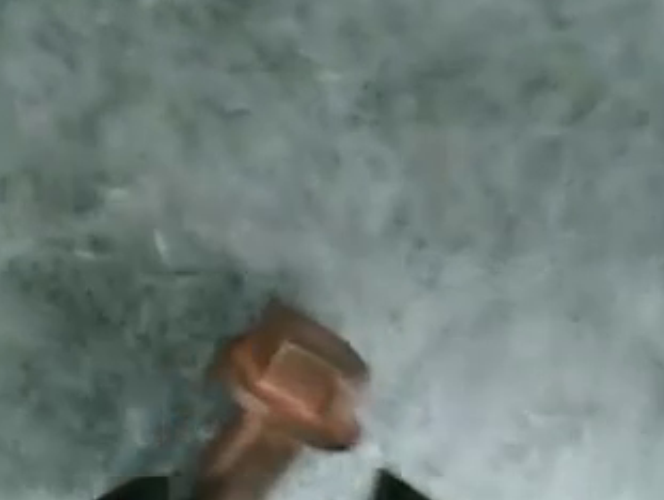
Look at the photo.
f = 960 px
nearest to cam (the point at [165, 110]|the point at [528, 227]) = point at [165, 110]
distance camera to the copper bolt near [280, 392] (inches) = 5
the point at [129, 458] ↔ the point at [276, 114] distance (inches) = 2
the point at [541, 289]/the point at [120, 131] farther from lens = point at [541, 289]
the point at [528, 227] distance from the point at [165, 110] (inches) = 2
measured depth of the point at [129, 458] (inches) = 5
